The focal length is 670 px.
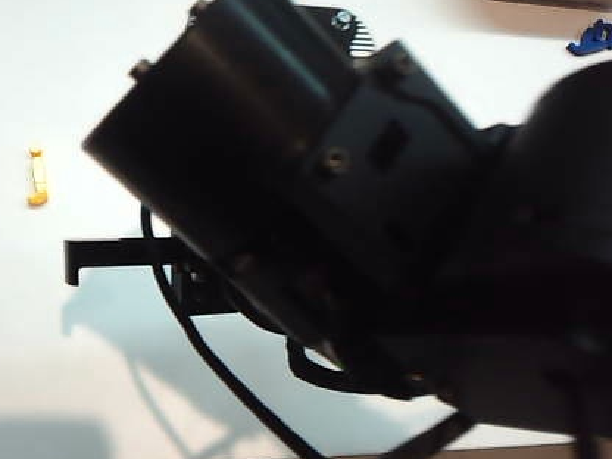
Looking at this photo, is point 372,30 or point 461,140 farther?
point 372,30

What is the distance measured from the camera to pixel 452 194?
0.458 ft

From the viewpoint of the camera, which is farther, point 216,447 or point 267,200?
point 216,447

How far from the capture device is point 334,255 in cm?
13.5

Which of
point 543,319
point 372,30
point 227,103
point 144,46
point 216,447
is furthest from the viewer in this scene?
point 372,30

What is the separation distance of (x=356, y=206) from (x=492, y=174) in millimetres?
29

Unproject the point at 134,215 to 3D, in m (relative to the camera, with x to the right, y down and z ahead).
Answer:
(-0.113, -0.009, 0.434)

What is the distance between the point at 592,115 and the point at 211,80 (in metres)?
0.069

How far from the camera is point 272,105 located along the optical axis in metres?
0.128

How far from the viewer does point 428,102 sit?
138mm

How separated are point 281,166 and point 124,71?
1.234ft

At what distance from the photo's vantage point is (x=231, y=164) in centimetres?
13.0

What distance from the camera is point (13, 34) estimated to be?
1.507 feet

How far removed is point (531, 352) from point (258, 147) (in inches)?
2.40

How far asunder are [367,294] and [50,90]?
38.1 centimetres

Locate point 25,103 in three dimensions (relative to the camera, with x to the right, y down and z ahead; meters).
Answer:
(-0.189, -0.085, 0.444)

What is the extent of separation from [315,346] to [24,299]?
29.8cm

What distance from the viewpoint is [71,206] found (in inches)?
16.74

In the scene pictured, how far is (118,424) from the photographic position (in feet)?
1.263

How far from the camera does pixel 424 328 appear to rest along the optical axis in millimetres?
124

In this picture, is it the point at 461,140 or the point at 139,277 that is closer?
the point at 461,140

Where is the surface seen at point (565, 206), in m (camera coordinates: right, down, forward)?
(0.042, -0.004, 0.111)

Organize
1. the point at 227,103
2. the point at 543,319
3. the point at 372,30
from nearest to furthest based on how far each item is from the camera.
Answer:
the point at 543,319 → the point at 227,103 → the point at 372,30
